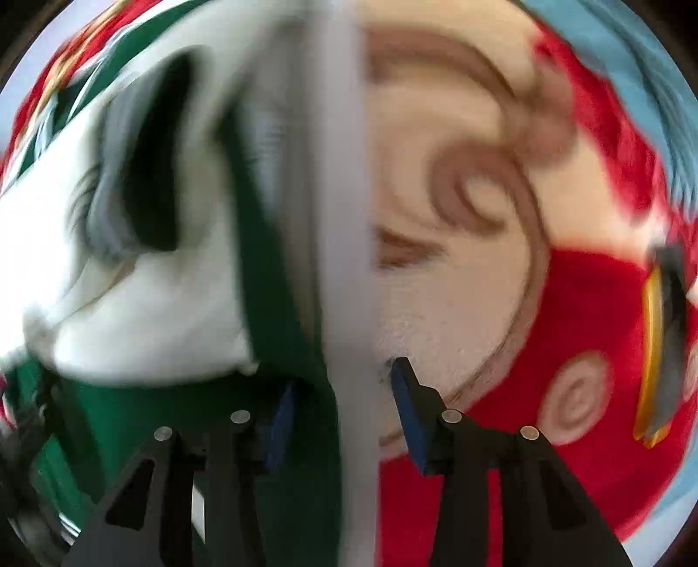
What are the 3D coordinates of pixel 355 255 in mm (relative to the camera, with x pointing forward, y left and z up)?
(96, -1, 14)

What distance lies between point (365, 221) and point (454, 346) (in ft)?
0.220

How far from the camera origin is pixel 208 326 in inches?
3.78

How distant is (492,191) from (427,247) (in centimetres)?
4.4

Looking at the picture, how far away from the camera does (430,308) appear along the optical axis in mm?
108

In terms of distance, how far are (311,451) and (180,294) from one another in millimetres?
88

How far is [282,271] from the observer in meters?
0.094

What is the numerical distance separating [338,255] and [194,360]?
0.078 metres

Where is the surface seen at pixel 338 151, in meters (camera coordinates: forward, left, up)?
(0.090, 0.006, 0.055)

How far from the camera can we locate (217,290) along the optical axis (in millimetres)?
94

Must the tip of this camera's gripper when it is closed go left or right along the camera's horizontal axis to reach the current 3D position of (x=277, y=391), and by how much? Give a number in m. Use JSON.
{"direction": "left", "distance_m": 0.030}

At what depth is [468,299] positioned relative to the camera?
4.30 inches

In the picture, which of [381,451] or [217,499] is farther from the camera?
[381,451]

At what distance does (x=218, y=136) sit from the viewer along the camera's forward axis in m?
0.086

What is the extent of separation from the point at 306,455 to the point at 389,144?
142 millimetres

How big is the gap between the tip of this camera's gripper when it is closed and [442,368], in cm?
4.4

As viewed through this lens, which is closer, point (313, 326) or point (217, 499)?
point (217, 499)

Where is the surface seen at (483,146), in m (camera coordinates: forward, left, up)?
(0.101, -0.063, 0.071)

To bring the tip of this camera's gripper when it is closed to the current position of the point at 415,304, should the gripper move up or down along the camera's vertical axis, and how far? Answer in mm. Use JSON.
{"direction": "up", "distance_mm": 32}

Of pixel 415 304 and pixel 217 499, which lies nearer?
pixel 217 499

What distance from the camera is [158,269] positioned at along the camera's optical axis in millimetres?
90

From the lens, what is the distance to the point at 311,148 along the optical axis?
0.089 metres

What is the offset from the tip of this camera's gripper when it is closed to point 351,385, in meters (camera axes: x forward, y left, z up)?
(-0.028, 0.002, 0.000)

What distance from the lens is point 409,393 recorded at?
8.7 cm

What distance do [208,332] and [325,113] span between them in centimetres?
10.2
